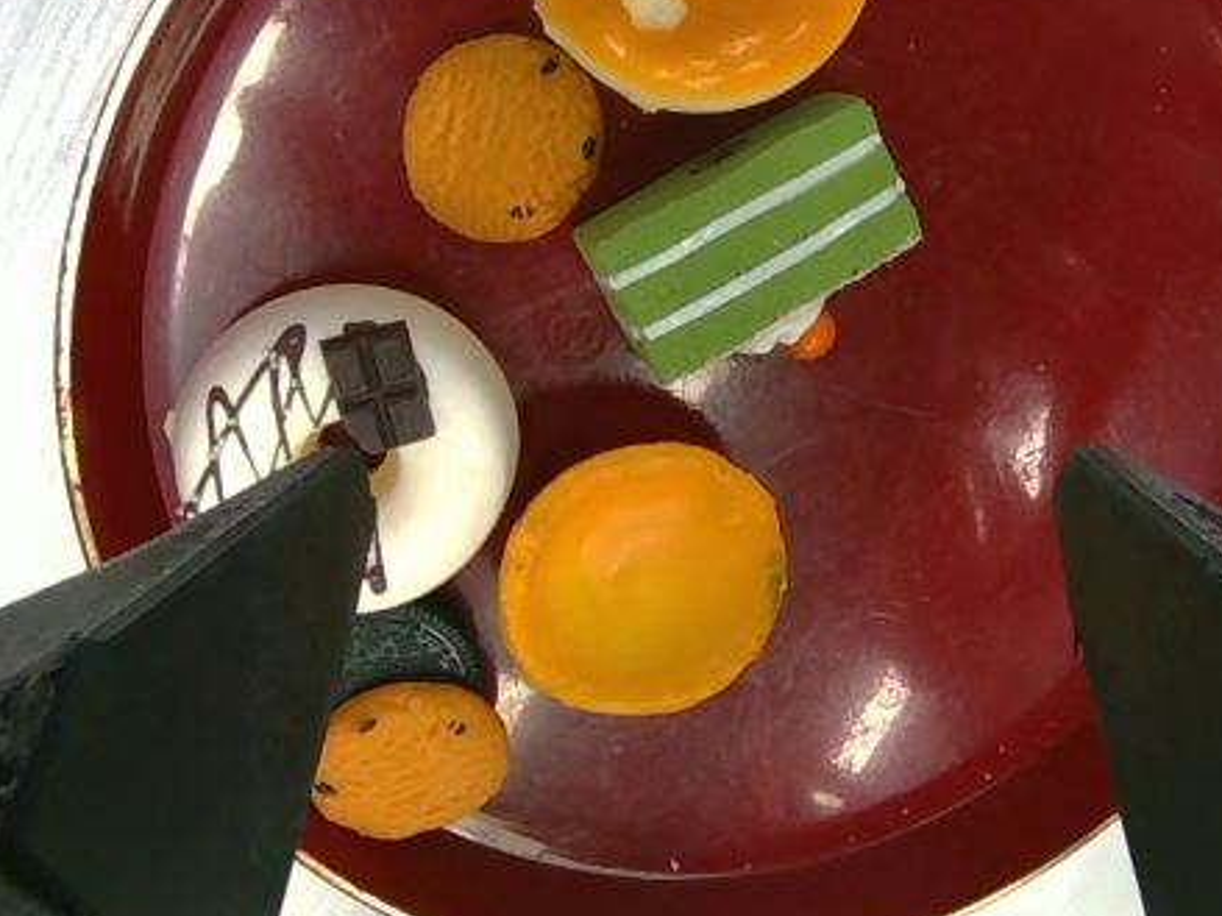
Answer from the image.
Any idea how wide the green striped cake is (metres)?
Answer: 0.040 m.
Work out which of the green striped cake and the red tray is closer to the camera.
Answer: The green striped cake.
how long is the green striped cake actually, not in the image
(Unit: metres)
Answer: 0.065 m.
